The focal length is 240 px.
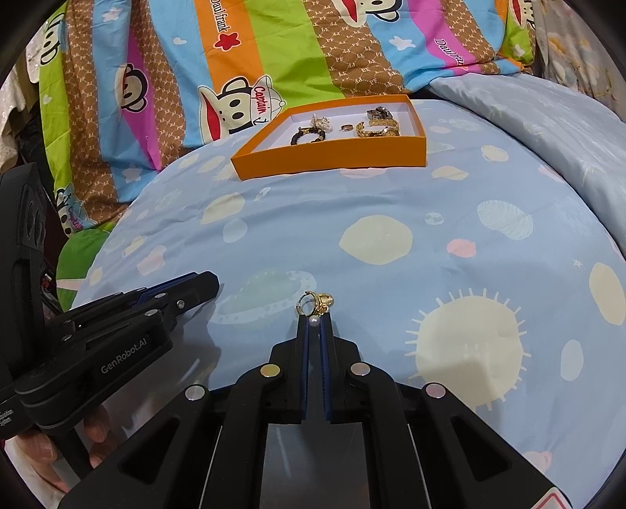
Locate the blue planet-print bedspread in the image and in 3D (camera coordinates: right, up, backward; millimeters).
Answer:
[391, 243], at (50, 13, -151)

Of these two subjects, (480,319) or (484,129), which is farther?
(484,129)

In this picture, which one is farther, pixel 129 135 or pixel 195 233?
pixel 129 135

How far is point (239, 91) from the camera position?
1.485 feet

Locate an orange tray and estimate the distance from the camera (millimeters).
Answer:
(333, 155), 217 millimeters

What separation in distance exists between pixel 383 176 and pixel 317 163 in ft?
0.223

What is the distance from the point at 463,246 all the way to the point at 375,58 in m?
0.539

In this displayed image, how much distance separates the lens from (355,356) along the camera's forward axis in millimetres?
89

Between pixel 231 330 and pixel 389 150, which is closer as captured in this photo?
pixel 231 330

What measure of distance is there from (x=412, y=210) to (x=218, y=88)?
0.552m

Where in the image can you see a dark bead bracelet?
[309,136]

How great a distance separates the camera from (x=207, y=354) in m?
0.134

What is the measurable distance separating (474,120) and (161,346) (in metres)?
0.439

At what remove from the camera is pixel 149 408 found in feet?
0.374

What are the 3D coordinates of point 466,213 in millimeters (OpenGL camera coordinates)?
(112, 36, -150)

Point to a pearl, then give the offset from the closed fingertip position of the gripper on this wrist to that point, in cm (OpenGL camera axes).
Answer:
[314, 321], offset (-0.1, 0.7, 0.8)

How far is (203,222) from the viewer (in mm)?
232

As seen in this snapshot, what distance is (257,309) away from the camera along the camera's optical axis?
0.146 m

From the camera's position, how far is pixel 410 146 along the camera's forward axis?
0.188 metres

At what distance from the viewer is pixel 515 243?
0.400 feet

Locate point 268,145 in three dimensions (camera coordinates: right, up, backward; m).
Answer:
(-0.066, 0.169, -0.315)
